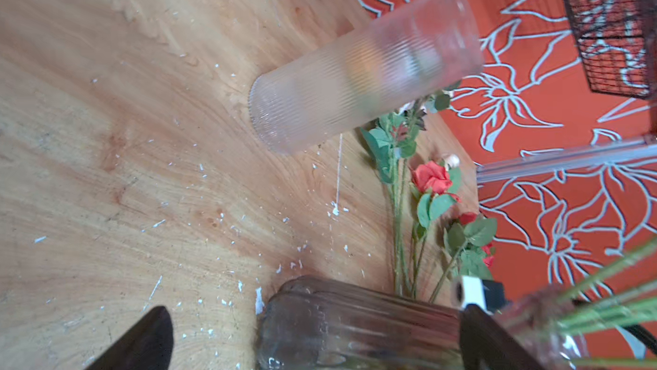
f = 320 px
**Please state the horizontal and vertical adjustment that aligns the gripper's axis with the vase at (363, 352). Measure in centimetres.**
Right by 3.5 centimeters / down by 12.5 centimeters.

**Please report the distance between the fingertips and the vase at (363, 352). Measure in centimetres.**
Approximately 14.7 centimeters.

